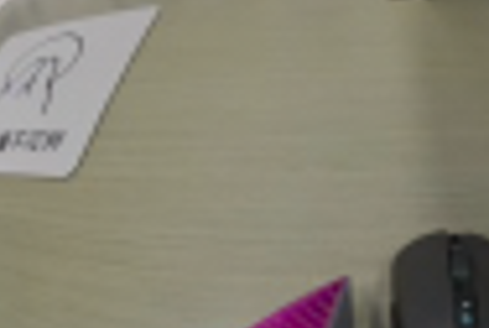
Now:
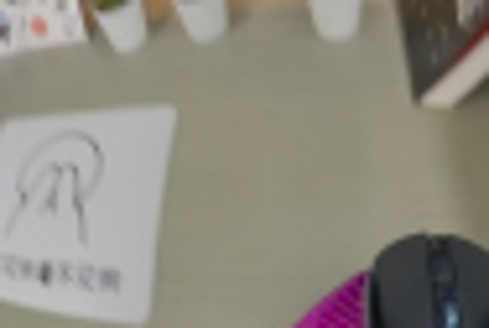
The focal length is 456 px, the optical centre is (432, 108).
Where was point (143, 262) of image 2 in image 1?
[88, 124]
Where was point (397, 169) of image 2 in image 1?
[358, 44]
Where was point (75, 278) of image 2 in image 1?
[25, 142]
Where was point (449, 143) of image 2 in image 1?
[418, 25]
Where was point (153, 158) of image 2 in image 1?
[127, 44]
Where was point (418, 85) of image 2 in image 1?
out of view
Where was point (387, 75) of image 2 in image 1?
out of view
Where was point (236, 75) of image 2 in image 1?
out of view
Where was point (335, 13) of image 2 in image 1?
out of view
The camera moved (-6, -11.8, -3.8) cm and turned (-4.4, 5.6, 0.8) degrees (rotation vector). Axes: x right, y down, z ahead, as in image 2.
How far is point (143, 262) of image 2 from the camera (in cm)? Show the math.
Same point in image 1: (88, 124)
Lens distortion: too large to triangulate
Estimated depth ≈ 27.2 cm
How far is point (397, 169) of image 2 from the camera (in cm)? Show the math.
Same point in image 1: (358, 44)
Lens distortion: small
With the camera's turn undone = (358, 44) rotated by (4.4, -5.6, -0.8) degrees = (309, 7)
Shift in y = 7 − 169 = -162 px
Pixels from centre = 7 − 108 = -101 px
Depth = (focal length × move down − pixels from centre × move ahead) / shift = (456 × (-11.8) − (-101) × (-3.8)) / (-162) = (-5380.8 − 383.8) / (-162) = -5764.6 / (-162) = 35.6 cm
